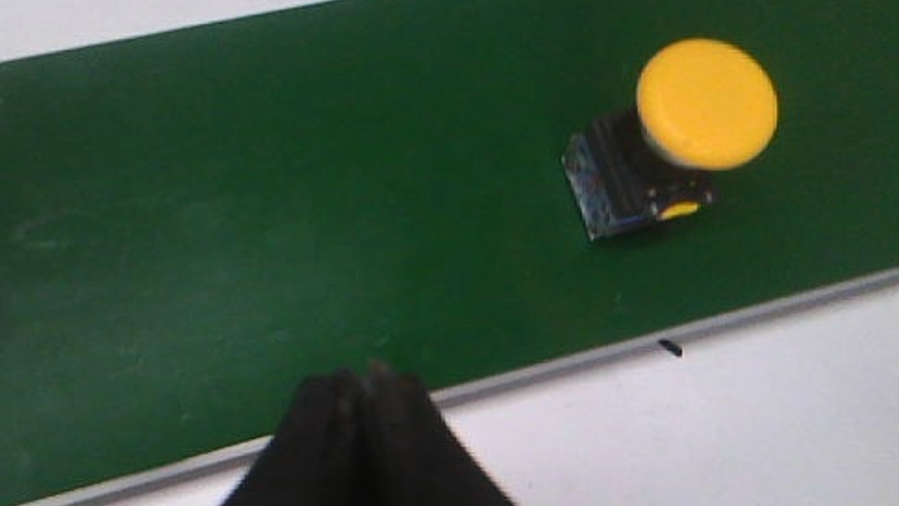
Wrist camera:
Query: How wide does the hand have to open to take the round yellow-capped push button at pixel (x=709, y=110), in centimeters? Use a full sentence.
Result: A gripper closing on the round yellow-capped push button at pixel (x=709, y=110) needs an opening of about 3.7 centimeters.
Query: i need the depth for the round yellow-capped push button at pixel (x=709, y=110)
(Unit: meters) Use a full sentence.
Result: The round yellow-capped push button at pixel (x=709, y=110) is at a depth of 0.249 meters.
